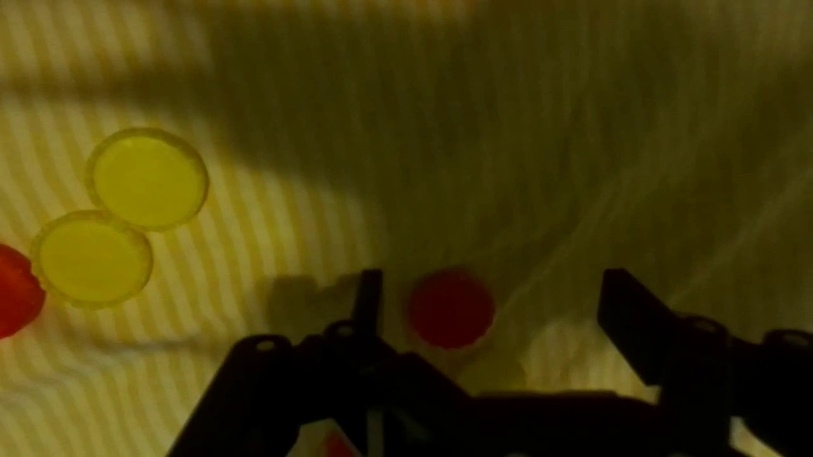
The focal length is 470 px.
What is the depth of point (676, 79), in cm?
16.1
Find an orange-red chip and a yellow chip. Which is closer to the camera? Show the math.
Orange-red chip: pixel (451, 308), depth ≈ 17.3 cm
Yellow chip: pixel (92, 259), depth ≈ 14.5 cm
Depths: 14.5 < 17.3
Answer: yellow chip
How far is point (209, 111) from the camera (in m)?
0.141
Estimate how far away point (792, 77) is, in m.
0.166
